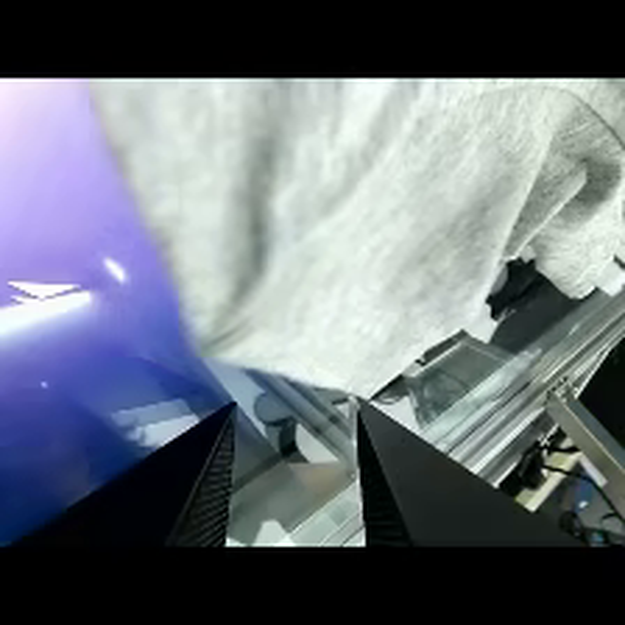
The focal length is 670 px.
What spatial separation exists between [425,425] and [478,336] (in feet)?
0.24

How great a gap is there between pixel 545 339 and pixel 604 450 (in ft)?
0.37

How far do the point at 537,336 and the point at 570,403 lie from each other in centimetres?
12.8

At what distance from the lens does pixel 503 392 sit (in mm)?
477

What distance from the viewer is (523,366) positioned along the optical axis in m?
0.47

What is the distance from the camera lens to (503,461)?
2.146ft

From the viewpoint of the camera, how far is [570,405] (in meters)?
0.54

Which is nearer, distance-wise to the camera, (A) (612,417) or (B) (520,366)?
(B) (520,366)

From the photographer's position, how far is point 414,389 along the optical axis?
0.35m

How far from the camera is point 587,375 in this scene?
24.91 inches

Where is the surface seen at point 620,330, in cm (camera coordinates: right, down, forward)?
(31.2, 0.7, 63.4)

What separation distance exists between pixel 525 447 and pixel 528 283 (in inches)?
12.08

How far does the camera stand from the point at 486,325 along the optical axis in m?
0.40

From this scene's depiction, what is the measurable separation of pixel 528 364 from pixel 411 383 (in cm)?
17.2

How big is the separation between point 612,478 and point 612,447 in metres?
0.03

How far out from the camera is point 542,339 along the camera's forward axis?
1.512 feet

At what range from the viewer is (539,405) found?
53.6cm

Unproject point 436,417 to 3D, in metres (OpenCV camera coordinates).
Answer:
(0.081, 0.052, 0.372)

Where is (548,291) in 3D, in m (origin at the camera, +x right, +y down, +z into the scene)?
(0.173, -0.021, 0.451)
